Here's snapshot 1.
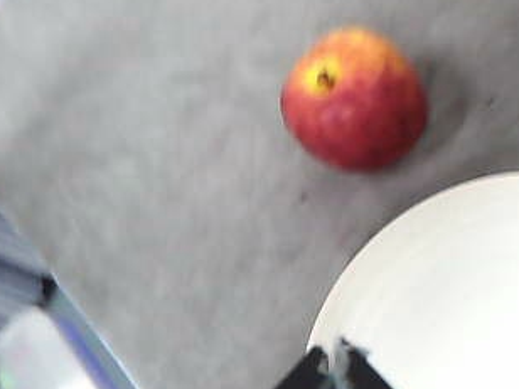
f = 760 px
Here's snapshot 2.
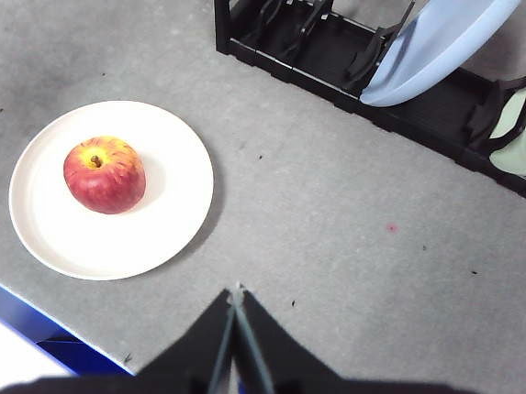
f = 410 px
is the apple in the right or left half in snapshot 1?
right
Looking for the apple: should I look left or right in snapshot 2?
left
